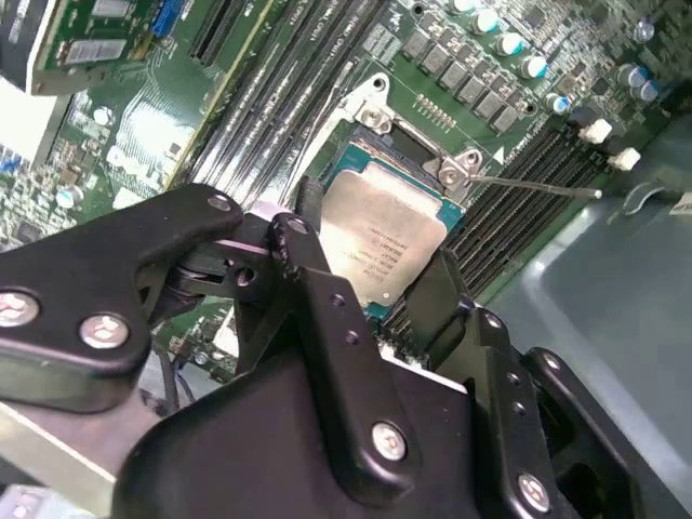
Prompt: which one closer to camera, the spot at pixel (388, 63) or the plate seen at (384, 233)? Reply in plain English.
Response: The plate seen at (384, 233) is closer to the camera.

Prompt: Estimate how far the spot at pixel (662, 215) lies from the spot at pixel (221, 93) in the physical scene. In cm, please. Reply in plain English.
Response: Around 19.0 cm, point to point.

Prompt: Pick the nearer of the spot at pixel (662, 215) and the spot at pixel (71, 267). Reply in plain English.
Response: the spot at pixel (71, 267)

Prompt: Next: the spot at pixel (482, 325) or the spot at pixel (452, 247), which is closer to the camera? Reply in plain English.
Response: Should be the spot at pixel (482, 325).

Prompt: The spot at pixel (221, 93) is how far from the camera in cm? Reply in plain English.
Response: 16.2 cm.

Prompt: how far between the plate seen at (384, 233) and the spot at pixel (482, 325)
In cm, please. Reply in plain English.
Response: Straight line: 4.4 cm.

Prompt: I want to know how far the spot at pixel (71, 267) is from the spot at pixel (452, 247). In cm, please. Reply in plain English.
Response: They're about 18.8 cm apart.

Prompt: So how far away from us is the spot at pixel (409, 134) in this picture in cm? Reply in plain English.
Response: The spot at pixel (409, 134) sits about 19.7 cm away.

